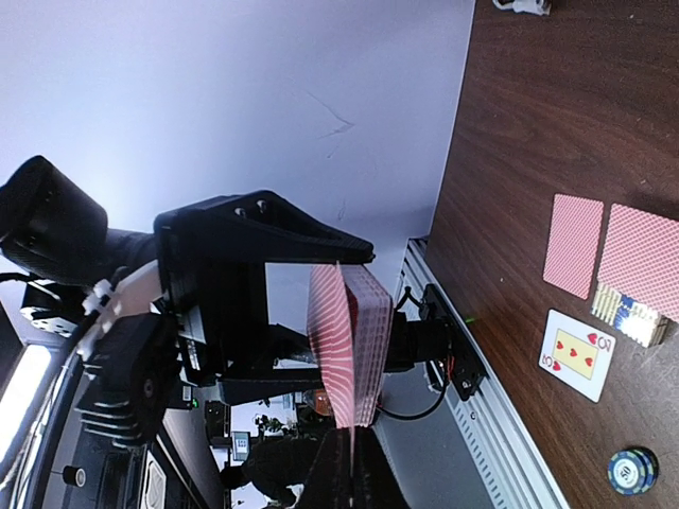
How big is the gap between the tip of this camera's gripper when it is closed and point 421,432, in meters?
0.595

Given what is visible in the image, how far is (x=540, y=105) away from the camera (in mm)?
317

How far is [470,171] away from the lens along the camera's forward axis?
466 mm

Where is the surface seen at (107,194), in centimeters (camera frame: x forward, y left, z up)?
(52.7, 41.1, 10.0)

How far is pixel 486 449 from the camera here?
398mm

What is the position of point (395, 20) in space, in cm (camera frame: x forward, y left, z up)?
(45.4, -7.5, 34.2)

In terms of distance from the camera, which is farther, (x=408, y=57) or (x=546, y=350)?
(x=408, y=57)

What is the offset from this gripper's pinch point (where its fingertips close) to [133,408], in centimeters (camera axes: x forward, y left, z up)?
(0.4, 7.1, 0.3)

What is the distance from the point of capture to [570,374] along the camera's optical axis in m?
0.282

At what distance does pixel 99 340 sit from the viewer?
110 mm

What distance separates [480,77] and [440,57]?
0.341ft

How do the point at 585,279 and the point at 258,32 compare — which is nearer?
the point at 585,279

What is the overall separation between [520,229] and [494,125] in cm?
13.7

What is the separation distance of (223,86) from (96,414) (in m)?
0.494

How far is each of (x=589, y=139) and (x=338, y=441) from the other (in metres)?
0.319

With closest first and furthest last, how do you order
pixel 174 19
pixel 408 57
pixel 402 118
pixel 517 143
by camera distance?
pixel 517 143
pixel 174 19
pixel 408 57
pixel 402 118

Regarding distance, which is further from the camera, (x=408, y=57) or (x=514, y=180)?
(x=408, y=57)

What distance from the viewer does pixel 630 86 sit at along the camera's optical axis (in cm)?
20.4

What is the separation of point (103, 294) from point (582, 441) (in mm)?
380

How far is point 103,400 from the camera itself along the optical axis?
91 mm

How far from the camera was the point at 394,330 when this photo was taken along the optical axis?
1.578 ft

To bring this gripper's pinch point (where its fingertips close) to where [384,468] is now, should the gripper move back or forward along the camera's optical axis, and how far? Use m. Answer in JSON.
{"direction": "back", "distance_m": 0.022}

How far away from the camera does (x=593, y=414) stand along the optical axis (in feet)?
0.806

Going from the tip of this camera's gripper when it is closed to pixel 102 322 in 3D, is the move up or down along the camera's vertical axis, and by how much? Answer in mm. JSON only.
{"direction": "up", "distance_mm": 27}

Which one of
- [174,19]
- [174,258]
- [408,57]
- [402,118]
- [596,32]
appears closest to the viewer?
[174,258]

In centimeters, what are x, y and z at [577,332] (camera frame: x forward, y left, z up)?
(27.9, -21.5, -7.4)

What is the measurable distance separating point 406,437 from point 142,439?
68.2 cm
